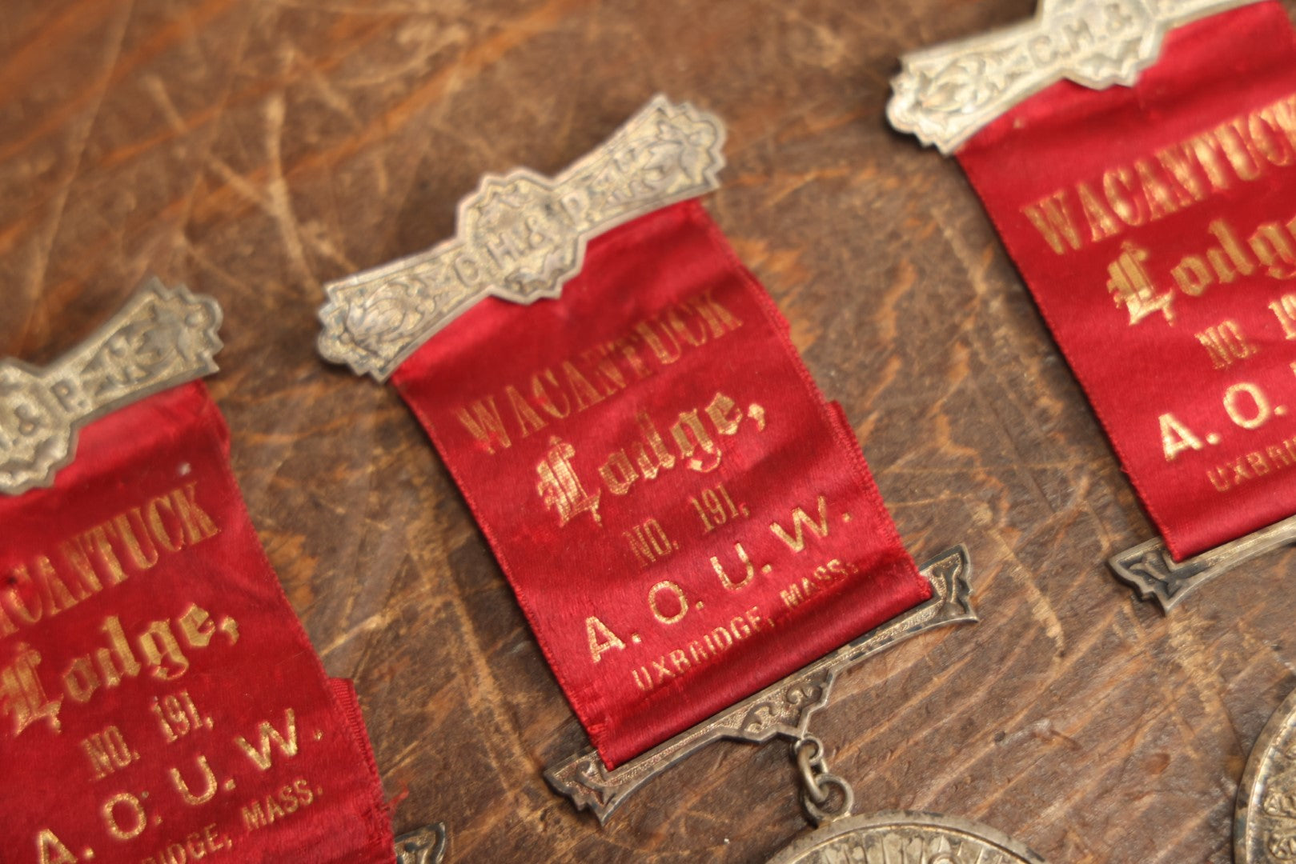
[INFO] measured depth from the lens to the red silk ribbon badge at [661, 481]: 17.3 cm
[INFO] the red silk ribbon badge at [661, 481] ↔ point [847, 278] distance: 3.2 cm
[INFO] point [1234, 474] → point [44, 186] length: 13.8 cm
